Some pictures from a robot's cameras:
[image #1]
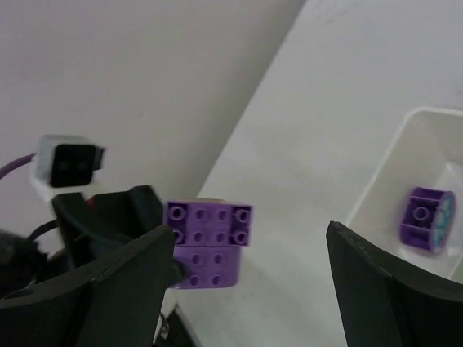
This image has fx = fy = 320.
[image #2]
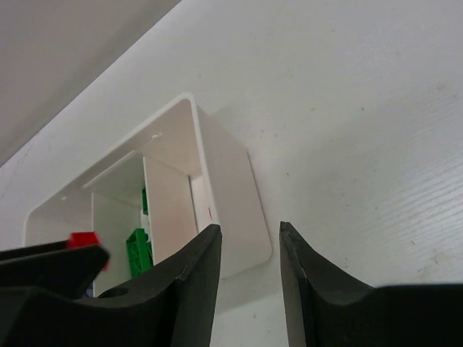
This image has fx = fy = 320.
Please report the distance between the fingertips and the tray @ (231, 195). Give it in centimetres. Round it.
10
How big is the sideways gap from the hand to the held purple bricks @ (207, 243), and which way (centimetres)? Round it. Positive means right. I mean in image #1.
-3
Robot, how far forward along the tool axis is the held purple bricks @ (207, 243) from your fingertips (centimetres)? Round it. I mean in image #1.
4
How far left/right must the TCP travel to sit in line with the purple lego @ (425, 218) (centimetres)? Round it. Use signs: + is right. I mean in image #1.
16
